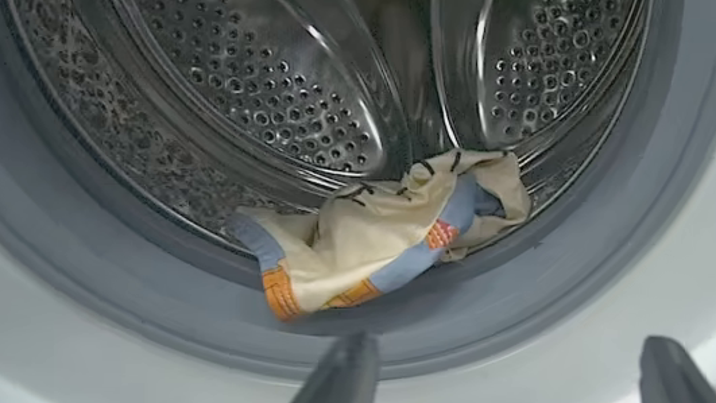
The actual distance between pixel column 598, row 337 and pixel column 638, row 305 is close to 0.03m.
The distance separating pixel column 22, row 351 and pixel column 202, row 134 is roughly 0.35m.
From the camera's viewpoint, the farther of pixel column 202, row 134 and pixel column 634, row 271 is pixel column 202, row 134.
